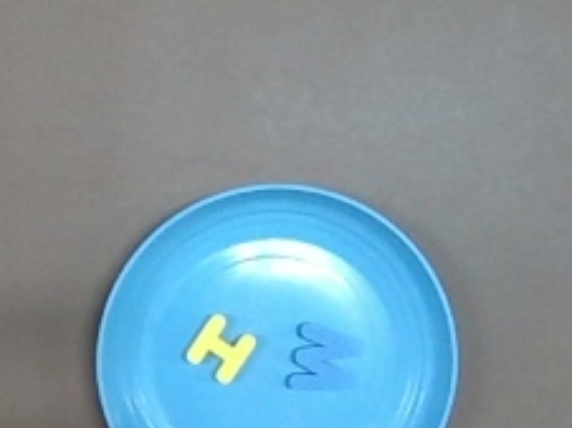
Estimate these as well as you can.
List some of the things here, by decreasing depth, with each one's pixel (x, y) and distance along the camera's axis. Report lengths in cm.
blue letter M: [317, 368], 55.4 cm
yellow letter H: [234, 355], 55.4 cm

